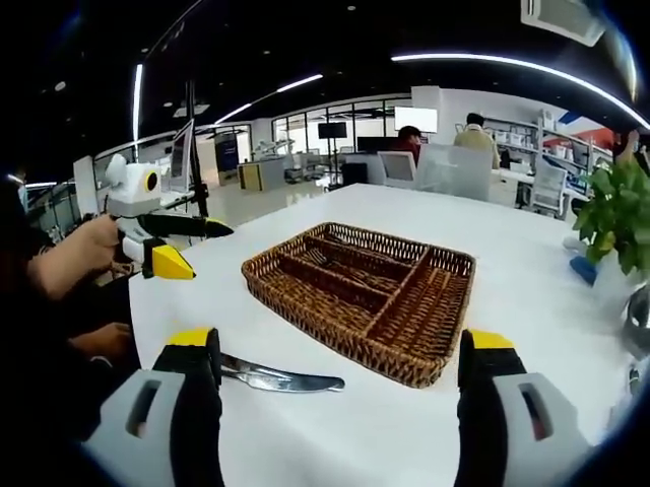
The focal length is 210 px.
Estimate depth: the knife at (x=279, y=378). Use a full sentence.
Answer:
The distance between the lens and the knife at (x=279, y=378) is 20.4 centimeters.
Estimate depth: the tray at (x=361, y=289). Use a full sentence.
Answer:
The distance between the lens and the tray at (x=361, y=289) is 30.0 centimeters.
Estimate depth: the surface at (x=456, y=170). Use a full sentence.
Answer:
The distance between the lens and the surface at (x=456, y=170) is 99.4 centimeters.
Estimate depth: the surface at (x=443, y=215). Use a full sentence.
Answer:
The distance between the lens and the surface at (x=443, y=215) is 68.0 centimeters.
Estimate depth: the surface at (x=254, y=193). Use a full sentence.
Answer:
The distance between the lens and the surface at (x=254, y=193) is 465.1 centimeters.
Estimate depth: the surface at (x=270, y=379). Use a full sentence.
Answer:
The distance between the lens and the surface at (x=270, y=379) is 20.1 centimeters.
